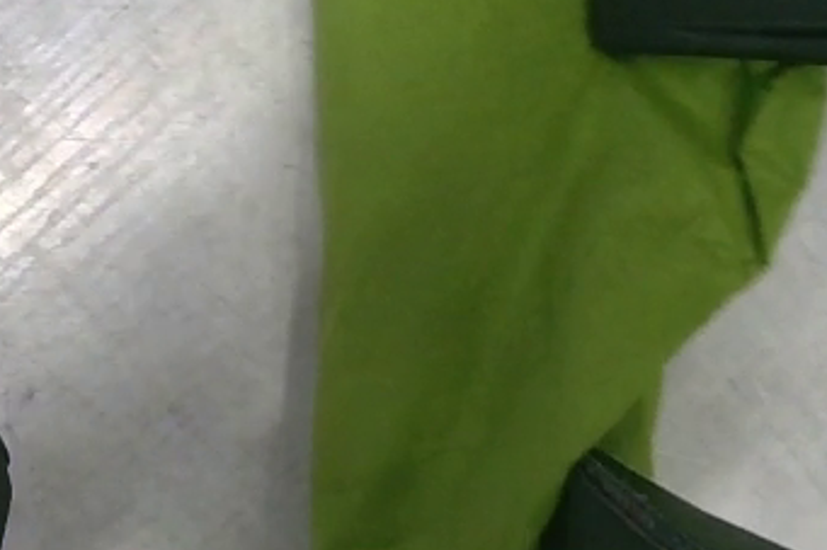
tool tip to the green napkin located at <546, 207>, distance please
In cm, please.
The green napkin located at <546, 207> is 5.9 cm away.
